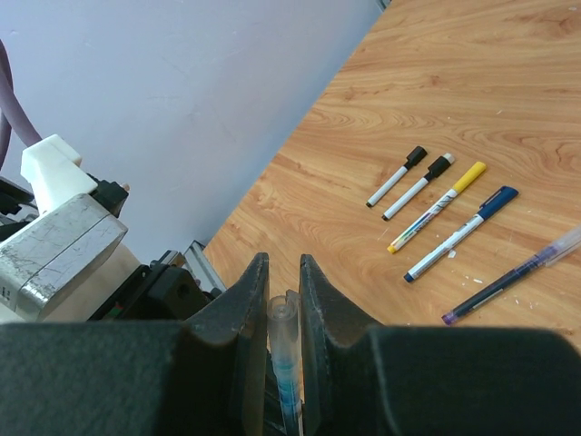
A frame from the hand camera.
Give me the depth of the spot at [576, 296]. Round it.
27 centimeters
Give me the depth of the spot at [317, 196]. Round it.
58 centimeters
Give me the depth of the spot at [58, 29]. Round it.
58 centimeters
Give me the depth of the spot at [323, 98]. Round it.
76 centimeters
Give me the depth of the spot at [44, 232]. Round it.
12 centimeters
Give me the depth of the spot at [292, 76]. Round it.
79 centimeters
